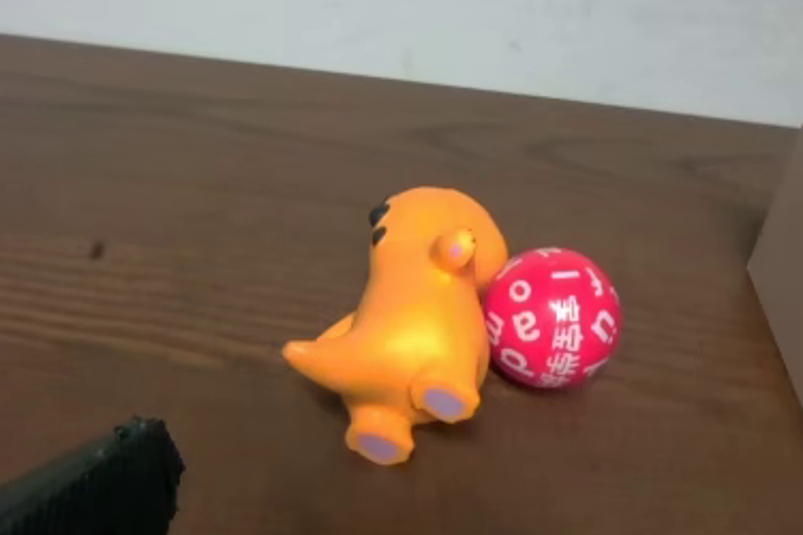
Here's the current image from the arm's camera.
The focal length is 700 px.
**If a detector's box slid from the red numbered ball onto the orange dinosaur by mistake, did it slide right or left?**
left

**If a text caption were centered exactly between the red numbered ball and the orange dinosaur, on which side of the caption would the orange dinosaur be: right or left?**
left

